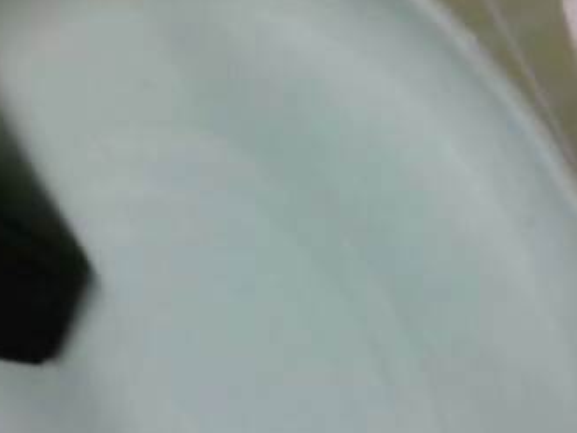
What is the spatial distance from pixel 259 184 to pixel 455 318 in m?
0.037

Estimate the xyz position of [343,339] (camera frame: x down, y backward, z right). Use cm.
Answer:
(1.8, -15.1, 0.8)

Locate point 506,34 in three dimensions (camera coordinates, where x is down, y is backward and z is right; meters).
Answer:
(-0.089, -0.537, 0.107)

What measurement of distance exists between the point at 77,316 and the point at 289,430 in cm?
4.8

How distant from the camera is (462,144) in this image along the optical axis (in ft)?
0.437

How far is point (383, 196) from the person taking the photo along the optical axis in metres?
0.142

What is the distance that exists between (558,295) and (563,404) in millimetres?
13

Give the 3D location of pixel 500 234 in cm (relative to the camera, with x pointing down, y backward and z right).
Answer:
(0.2, -13.2, 2.6)

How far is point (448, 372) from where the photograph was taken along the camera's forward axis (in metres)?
0.140

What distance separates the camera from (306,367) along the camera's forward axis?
156mm

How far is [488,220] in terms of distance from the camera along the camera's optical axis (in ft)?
0.436

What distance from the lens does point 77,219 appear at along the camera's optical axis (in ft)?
0.598

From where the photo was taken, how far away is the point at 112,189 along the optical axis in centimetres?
17.6

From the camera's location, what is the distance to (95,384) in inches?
7.25

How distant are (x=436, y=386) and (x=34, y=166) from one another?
0.084 meters

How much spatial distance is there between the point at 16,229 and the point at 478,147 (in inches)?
3.57

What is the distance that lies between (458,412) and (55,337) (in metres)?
0.080

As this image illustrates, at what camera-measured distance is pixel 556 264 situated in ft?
0.414
